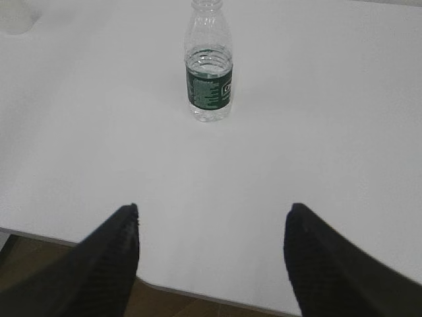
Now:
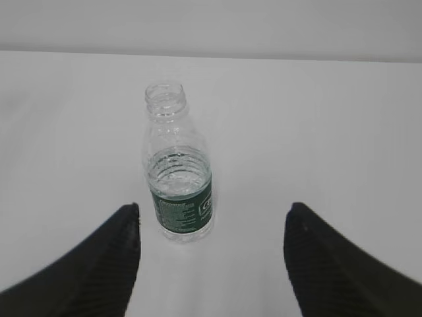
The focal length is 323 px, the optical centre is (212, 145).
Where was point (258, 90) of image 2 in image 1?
[273, 18]
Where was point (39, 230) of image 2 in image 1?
[99, 105]
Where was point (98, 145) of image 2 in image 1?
[140, 52]
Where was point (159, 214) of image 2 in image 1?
[192, 93]
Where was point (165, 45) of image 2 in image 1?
out of view
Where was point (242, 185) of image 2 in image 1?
[253, 87]
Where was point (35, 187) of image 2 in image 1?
[93, 78]
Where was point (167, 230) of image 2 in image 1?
[196, 107]
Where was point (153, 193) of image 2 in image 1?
[189, 72]
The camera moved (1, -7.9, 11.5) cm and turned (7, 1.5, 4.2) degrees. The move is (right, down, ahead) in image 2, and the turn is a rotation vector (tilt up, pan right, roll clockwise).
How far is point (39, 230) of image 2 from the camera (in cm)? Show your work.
Match in image 1: (99, 105)
Lens distortion: small
With the camera's turn undone = (99, 105) rotated by (-7, -1.5, -4.2) degrees = (89, 153)
Disparity in y = 153 - 230 = -77 px
Pixels from centre = 153 - 145 = 8 px
Depth = (focal length · move down - pixels from centre · move ahead) / disparity = (323 · (-7.9) - 8 · 11.5) / (-77) = (-2551.7 - 92) / (-77) = -2643.7 / (-77) = 34.3 cm
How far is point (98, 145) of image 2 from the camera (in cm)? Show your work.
Match in image 1: (140, 52)
Lens distortion: small
With the camera's turn undone = (140, 52) rotated by (-7, -1.5, -4.2) degrees = (128, 99)
Disparity in y = 99 - 145 = -46 px
Pixels from centre = 99 - 145 = -46 px
Depth = (focal length · move down - pixels from centre · move ahead) / disparity = (323 · (-7.9) - (-46) · 11.5) / (-46) = (-2551.7 - (-529)) / (-46) = -2022.7 / (-46) = 44.0 cm
